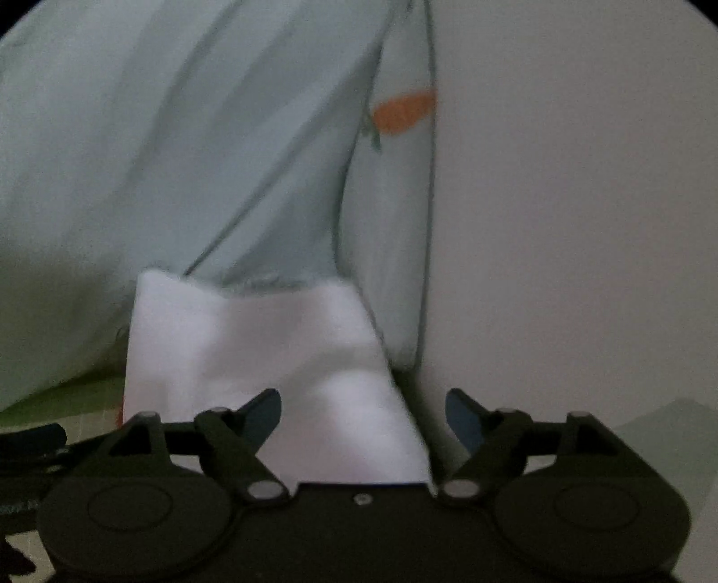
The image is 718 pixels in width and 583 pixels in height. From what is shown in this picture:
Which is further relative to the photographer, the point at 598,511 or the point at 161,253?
the point at 161,253

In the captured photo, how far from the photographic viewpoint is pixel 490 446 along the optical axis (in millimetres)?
70

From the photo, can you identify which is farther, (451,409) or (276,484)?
(451,409)

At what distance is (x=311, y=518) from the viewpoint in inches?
1.89

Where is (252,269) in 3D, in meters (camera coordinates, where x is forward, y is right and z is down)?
(0.322, -0.115, -0.042)

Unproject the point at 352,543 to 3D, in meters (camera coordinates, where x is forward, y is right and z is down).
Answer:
(0.043, -0.002, 0.036)

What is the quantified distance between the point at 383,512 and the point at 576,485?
0.038 meters

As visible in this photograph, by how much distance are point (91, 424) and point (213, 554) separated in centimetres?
42.8

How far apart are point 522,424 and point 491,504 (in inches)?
1.51

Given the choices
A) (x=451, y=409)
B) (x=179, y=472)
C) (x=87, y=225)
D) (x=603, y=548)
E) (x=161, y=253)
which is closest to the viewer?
(x=603, y=548)

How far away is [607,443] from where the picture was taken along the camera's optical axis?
0.215 feet

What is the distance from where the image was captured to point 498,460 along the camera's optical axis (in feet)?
0.210

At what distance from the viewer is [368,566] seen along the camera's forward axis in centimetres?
3.8

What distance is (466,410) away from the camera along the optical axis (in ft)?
0.354

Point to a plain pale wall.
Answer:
(583, 224)

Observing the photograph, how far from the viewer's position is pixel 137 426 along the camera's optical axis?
72mm

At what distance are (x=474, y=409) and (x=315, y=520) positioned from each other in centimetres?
7.4

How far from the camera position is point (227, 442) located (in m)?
0.072
